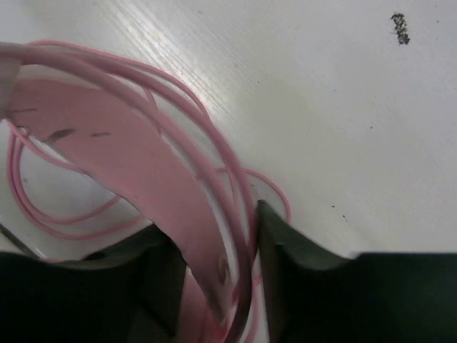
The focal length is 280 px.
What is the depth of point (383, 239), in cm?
27.0
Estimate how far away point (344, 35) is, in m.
0.248
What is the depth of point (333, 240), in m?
0.267
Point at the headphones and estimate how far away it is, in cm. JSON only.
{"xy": [129, 146], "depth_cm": 10.0}
